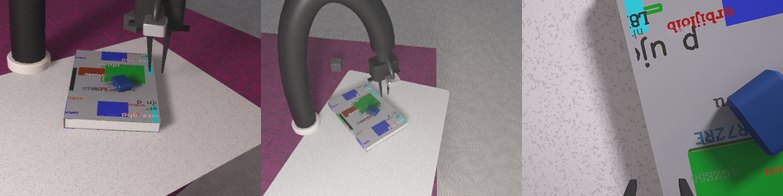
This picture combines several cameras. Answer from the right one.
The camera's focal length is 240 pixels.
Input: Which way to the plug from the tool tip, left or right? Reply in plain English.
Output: In this image, the plug sits on the gripper's right.
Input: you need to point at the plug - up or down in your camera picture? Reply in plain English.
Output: To aim directly at the plug, the end effector must shift, in its own camera frame, up.
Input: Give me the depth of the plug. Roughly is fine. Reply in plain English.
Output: From the look of it, the plug is 12 centimetres from the camera.
